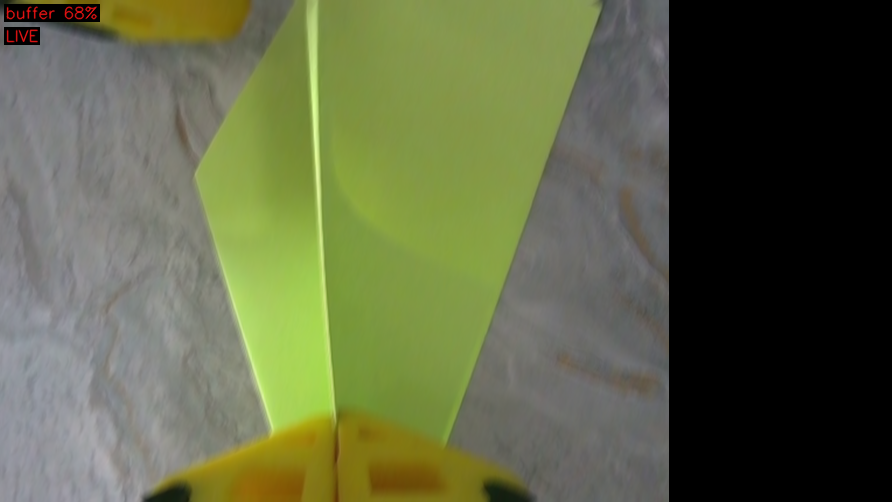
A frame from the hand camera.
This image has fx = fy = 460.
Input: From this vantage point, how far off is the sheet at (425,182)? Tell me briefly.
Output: 12.8cm or so.
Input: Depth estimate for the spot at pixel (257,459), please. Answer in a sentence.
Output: It's 7.1cm away.
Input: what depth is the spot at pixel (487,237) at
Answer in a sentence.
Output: It's 12.2cm away.
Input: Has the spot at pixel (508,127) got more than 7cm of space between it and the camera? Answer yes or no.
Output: yes
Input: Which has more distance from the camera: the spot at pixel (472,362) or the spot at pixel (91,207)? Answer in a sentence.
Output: The spot at pixel (91,207) is farther.
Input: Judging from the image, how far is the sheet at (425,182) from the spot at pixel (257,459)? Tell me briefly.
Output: ~8.6cm
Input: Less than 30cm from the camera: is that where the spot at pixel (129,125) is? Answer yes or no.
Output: yes
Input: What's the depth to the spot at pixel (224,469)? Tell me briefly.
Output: Roughly 6.8cm from the viewpoint.
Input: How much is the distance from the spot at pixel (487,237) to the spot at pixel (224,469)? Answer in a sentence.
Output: It comes to 8.7cm.
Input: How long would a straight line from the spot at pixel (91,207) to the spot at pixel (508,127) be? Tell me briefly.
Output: ~12.7cm
